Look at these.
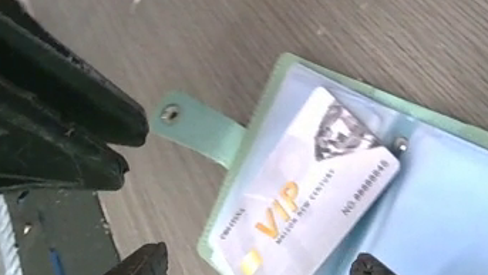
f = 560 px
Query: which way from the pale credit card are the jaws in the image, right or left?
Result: left
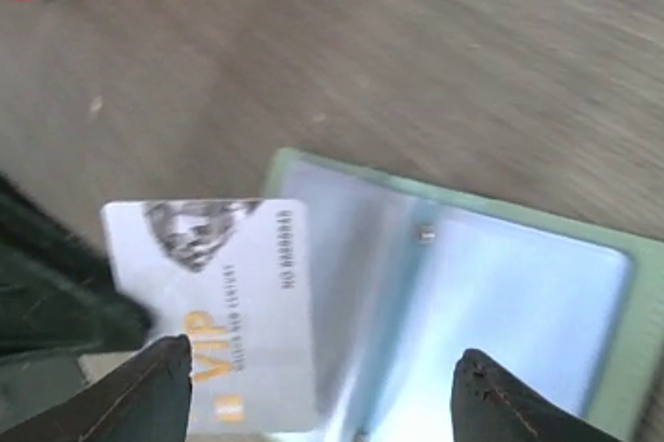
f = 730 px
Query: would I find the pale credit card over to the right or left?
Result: left
